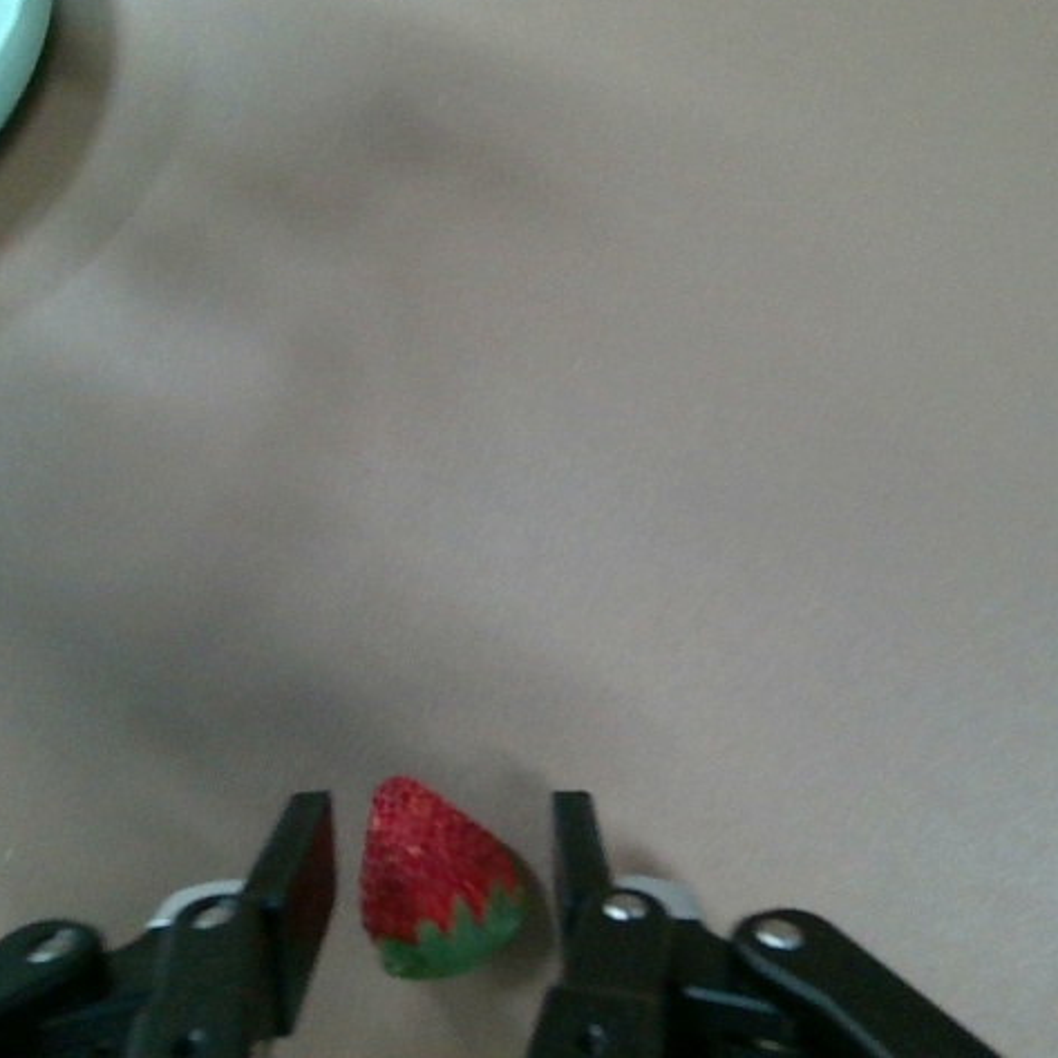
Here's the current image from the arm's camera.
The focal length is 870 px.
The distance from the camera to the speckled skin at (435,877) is 154 mm.
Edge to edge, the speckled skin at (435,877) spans 32 mm.
